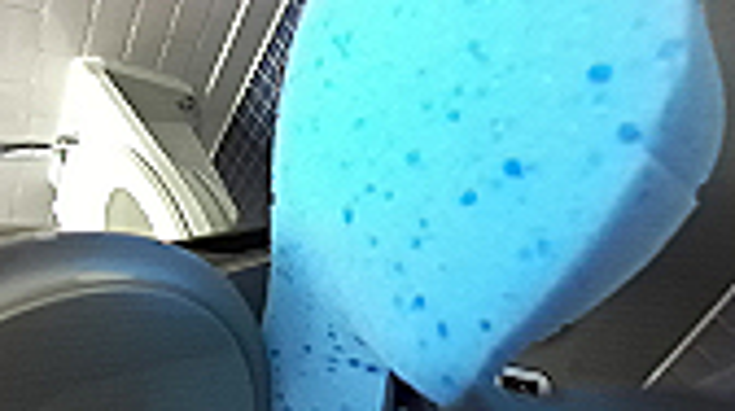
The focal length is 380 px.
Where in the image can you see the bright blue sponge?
(470, 185)

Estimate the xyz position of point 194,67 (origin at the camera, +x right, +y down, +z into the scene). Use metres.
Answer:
(-0.411, -0.358, 0.965)

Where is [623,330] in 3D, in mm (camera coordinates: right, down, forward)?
(261, 119, 372)

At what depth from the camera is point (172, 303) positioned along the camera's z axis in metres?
0.11

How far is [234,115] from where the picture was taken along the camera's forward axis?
1091 millimetres

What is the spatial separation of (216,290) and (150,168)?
70.9 centimetres

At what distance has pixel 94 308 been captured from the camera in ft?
0.32

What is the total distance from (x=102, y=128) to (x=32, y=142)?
0.21 metres

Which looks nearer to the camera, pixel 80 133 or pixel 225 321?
pixel 225 321

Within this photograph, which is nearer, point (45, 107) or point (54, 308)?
point (54, 308)

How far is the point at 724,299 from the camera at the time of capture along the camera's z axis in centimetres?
34.2

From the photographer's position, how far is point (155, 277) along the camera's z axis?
0.11 m

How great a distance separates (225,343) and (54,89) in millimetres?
973

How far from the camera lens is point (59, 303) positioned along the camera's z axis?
0.09 m

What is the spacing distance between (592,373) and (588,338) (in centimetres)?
3.7

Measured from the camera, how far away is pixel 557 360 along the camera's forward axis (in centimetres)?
40.5

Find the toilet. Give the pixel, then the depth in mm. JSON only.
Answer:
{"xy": [133, 163], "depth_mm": 730}

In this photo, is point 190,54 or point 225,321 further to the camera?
point 190,54

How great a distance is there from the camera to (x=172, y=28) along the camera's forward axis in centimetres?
87.8
